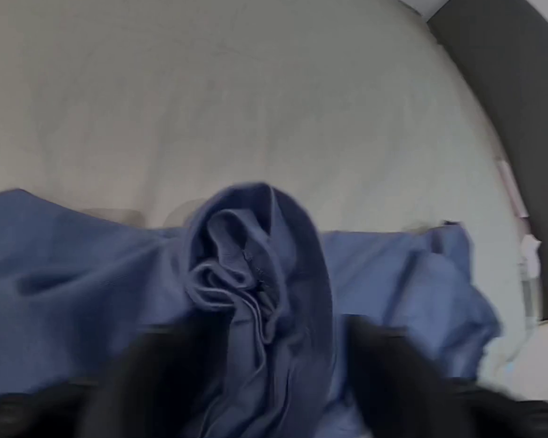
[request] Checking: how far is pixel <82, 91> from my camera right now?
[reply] 14.4 centimetres
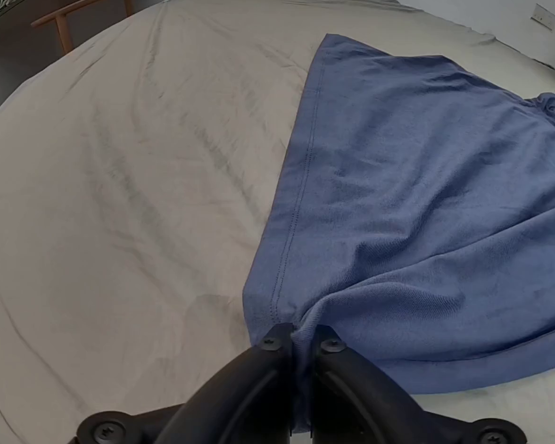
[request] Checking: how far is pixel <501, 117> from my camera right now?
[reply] 27.9 centimetres
